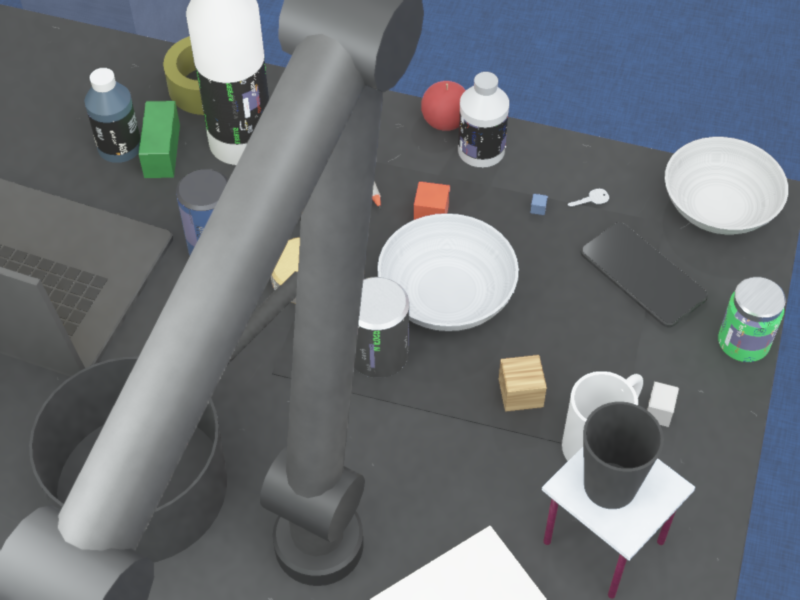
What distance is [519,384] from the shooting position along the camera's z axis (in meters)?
1.535

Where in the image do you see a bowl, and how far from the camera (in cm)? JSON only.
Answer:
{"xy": [726, 185], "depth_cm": 176.6}

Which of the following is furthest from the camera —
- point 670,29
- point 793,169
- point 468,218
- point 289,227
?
point 670,29

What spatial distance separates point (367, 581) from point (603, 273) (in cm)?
50.4

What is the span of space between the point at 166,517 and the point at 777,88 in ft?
6.778

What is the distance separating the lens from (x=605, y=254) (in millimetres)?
1692

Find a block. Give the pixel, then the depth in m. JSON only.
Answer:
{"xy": [159, 139], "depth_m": 1.758}

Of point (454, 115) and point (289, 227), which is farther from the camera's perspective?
point (454, 115)

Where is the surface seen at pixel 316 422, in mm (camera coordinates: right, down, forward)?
(-78, 115, 1248)

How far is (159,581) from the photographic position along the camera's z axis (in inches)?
56.93

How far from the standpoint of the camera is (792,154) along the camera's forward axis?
2.882 m

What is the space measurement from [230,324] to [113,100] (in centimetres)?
88.0

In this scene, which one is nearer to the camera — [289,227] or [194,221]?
[289,227]

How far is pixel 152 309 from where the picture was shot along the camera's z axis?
5.436 ft

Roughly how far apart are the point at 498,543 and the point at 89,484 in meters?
0.636

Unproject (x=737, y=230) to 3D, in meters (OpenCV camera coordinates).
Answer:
(0.422, -0.087, 1.669)

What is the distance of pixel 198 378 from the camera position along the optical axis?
2.997 feet

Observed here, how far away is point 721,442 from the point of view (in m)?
1.544

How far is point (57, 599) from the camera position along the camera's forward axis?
34.24 inches
